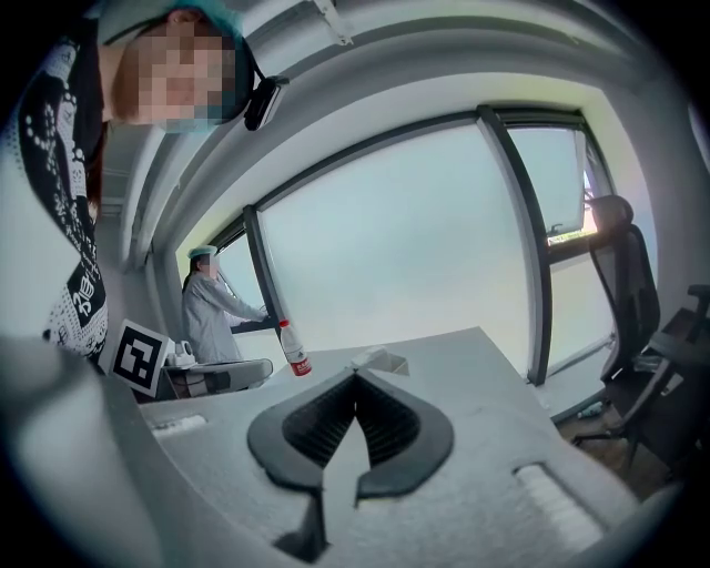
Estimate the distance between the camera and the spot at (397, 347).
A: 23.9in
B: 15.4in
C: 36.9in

A: 23.9in

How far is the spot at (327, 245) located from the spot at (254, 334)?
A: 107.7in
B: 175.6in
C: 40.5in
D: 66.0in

C: 40.5in

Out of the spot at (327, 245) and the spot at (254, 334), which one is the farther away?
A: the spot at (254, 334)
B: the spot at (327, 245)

A: the spot at (254, 334)

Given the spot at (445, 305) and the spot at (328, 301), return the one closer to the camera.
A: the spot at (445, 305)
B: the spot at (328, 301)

A: the spot at (445, 305)

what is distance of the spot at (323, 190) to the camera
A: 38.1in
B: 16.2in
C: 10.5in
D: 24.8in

A: 38.1in

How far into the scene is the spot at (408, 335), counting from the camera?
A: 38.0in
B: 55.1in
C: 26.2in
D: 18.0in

A: 38.0in

